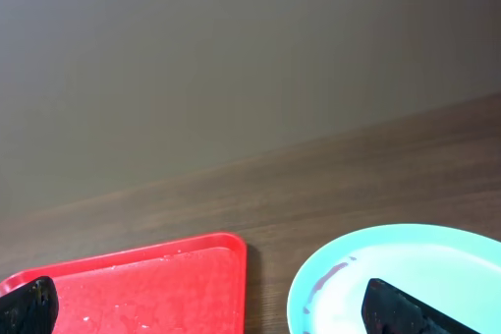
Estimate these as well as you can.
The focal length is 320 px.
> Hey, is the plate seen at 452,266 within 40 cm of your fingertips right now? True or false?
true
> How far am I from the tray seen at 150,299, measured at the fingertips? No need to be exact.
30 cm
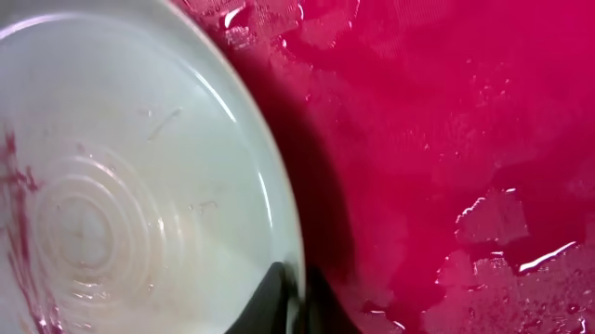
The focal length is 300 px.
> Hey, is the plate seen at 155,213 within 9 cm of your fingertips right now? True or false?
true
